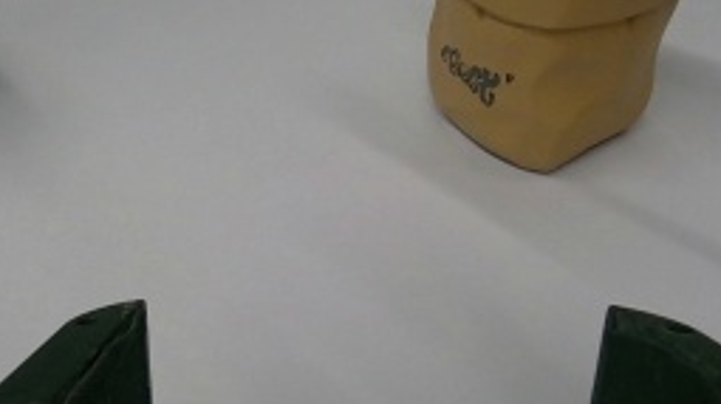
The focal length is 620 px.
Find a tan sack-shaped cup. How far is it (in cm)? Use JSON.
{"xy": [549, 18], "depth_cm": 18.0}
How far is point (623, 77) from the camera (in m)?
0.20
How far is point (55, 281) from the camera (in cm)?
23.5
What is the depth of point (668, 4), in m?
0.19
